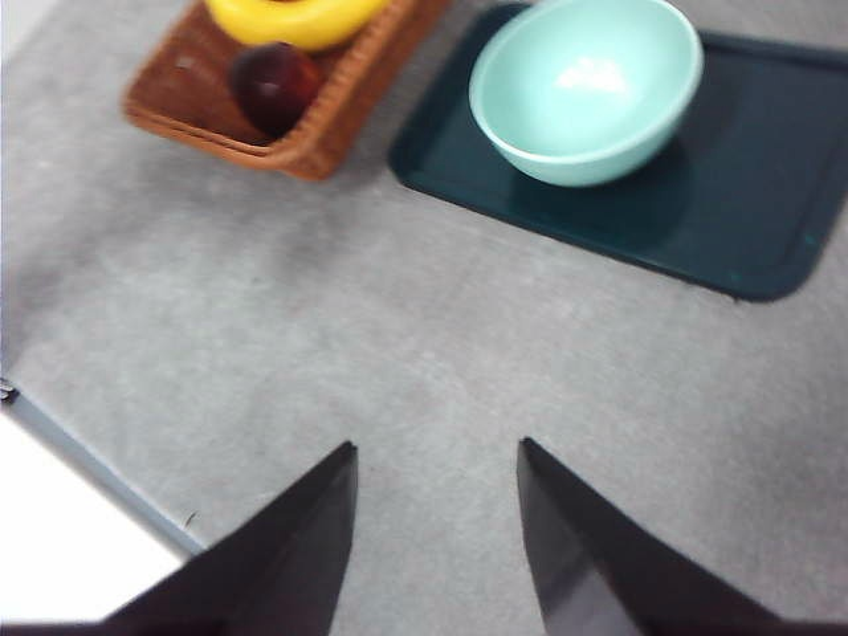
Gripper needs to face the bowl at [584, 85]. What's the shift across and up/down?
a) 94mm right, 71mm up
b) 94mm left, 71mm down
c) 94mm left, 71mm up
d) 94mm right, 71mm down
a
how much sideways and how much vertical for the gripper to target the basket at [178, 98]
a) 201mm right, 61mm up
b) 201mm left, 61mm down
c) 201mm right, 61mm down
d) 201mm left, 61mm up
d
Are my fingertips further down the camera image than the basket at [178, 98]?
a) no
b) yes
b
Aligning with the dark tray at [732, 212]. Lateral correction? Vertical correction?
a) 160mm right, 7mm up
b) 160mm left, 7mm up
a
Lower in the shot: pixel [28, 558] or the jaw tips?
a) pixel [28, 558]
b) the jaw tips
a
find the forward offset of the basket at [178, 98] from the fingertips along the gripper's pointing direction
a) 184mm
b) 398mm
b
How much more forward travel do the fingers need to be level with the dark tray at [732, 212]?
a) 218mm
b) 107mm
a
